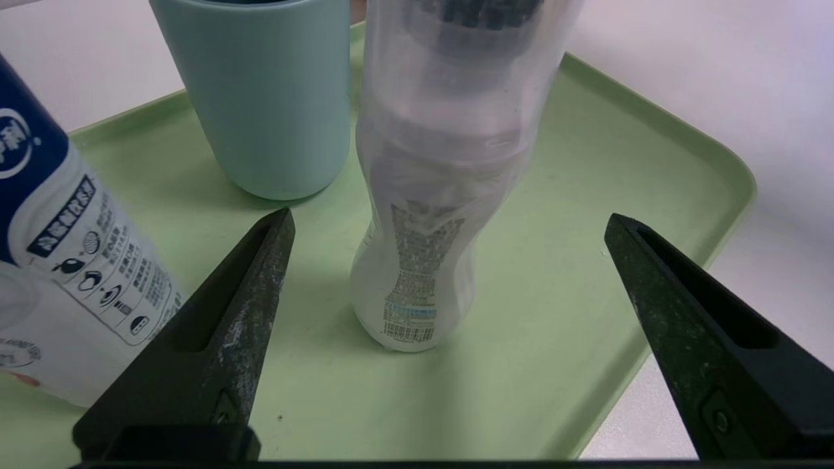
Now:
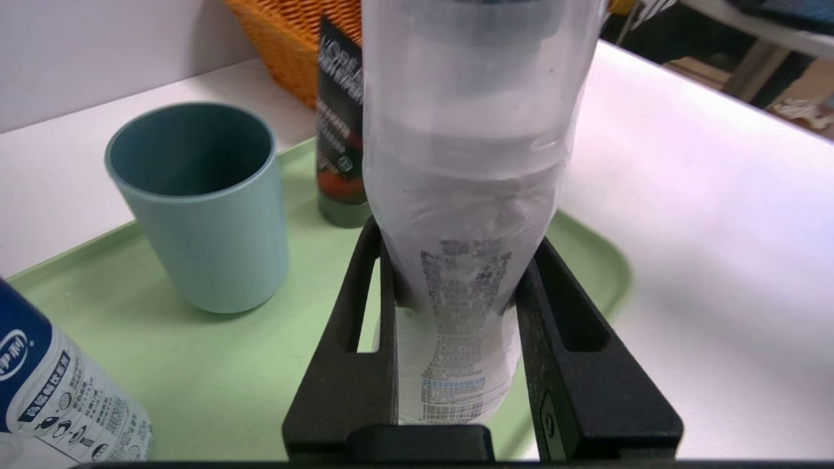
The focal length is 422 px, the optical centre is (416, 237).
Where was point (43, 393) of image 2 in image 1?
[60, 221]
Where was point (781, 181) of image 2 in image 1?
out of view
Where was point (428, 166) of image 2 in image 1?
moved
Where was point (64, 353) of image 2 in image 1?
[86, 178]
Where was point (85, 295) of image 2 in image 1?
[117, 173]
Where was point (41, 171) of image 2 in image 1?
[62, 43]
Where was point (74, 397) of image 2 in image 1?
[104, 242]
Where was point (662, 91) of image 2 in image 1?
out of view
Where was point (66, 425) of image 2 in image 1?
[96, 277]
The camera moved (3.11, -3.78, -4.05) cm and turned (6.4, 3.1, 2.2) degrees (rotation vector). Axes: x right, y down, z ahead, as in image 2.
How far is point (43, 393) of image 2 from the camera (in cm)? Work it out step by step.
Match in image 1: (60, 221)
Lens distortion: small
Without the rotation = (60, 221) rotated by (-6.4, -3.1, -2.2) degrees = (18, 283)
Disparity in y = 283 − 393 = -110 px
Pixels from centre = 283 − 237 = 46 px
Depth = (focal length × move down − pixels from centre × move ahead) ÷ disparity = (422 × (-3.78) − 46 × (-4.05)) ÷ (-110) = (-1595.16 − (-186.3)) ÷ (-110) = -1408.86 ÷ (-110) = 12.8 cm
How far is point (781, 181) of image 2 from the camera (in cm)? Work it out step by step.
Match in image 1: out of view, so can't triangulate
Depth by eye ≈ 42.8 cm
